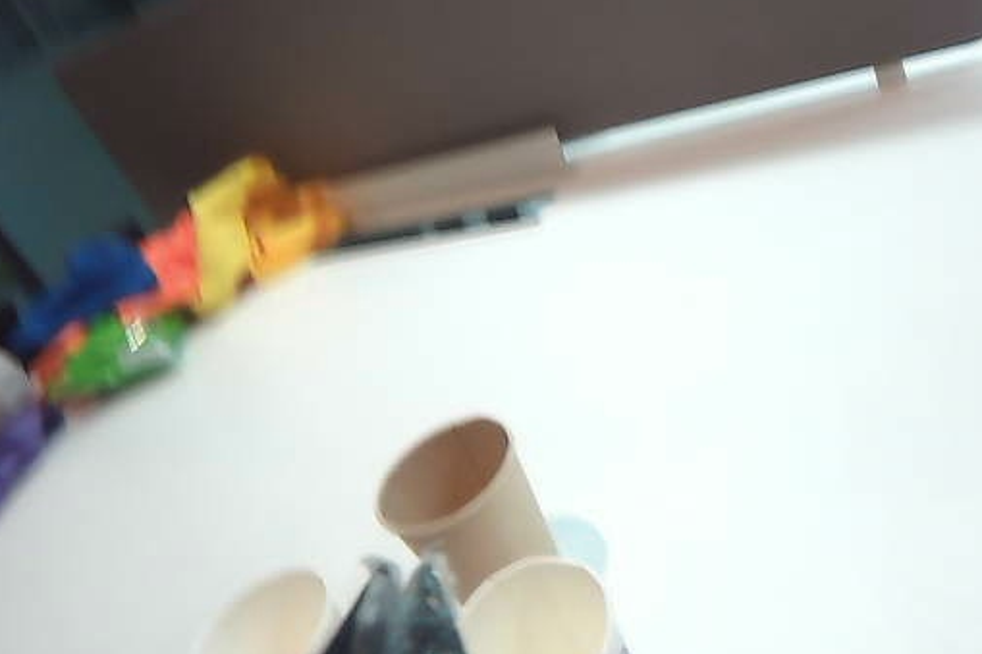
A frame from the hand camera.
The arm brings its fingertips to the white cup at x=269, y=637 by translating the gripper 9.7 cm left, 29.0 cm down and 18.3 cm forward.
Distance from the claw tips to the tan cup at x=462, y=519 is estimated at 31.2 cm.
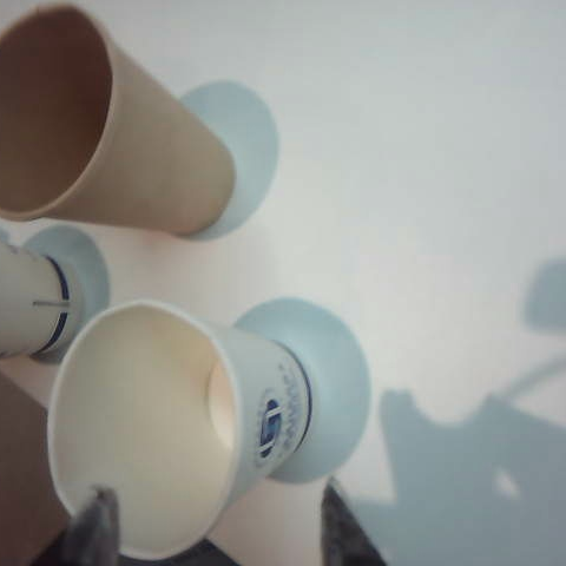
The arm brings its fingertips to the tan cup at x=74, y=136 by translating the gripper 7.7 cm left, 1.6 cm up and 16.0 cm forward.
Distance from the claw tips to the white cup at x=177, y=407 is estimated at 13.4 cm.
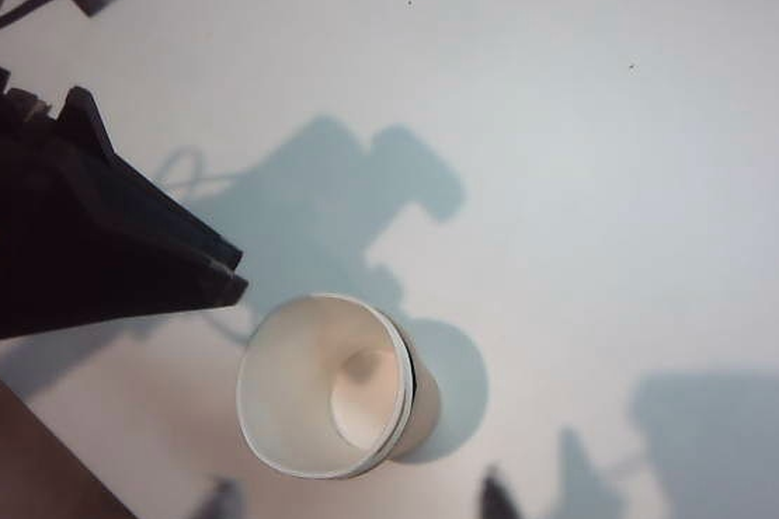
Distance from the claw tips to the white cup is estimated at 29.6 cm.
